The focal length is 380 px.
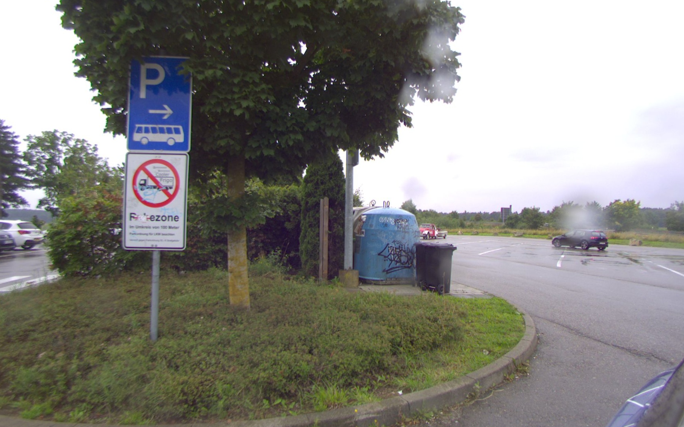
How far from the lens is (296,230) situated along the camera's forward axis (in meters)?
9.75

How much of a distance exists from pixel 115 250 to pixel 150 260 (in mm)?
4543

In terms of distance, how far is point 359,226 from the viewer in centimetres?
838

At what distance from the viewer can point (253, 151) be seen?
397 centimetres

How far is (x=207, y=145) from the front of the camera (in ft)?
12.8

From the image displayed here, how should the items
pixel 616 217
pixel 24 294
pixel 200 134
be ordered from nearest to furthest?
1. pixel 200 134
2. pixel 24 294
3. pixel 616 217

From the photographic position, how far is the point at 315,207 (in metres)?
8.36

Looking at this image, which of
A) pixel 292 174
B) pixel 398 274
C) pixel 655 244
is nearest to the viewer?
pixel 292 174

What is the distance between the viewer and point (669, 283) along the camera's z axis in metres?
9.81

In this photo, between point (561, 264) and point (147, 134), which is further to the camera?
point (561, 264)

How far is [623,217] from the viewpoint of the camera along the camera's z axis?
6466cm

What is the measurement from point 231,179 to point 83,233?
68.5 inches

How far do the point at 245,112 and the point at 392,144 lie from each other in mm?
1977

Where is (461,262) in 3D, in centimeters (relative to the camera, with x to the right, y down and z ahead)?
(440, 173, 1389)

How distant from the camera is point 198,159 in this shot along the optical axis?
14.4ft

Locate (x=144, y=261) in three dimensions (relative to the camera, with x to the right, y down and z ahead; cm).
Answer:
(-388, 91, 735)

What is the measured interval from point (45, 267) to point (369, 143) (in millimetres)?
5647

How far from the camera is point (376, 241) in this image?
26.4 ft

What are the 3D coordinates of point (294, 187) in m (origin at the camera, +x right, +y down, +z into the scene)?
(-1.24, -0.65, 9.74)

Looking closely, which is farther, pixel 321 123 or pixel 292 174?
pixel 292 174

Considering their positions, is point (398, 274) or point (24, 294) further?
point (398, 274)

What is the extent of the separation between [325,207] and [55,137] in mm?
5542

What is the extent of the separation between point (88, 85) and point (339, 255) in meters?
5.86
